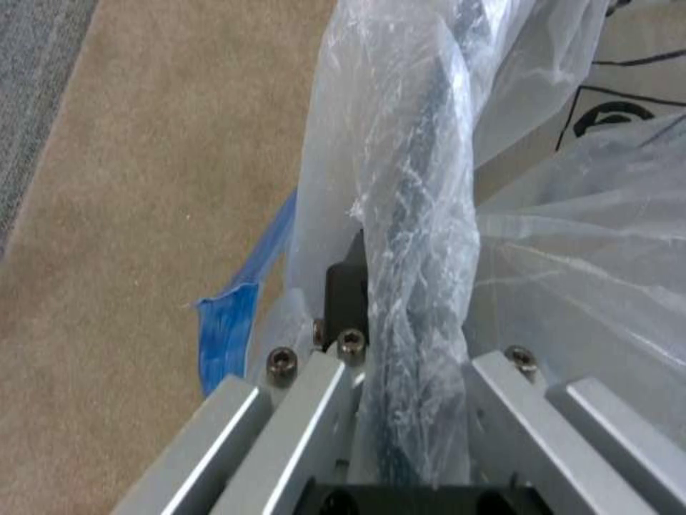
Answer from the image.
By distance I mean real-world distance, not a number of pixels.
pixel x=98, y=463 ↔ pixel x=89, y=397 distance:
6 centimeters
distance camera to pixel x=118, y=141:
49 centimeters
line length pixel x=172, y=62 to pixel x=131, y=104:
8 centimeters
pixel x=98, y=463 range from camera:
39 centimeters
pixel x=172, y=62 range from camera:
54 centimeters
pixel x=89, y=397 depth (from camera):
40 centimeters
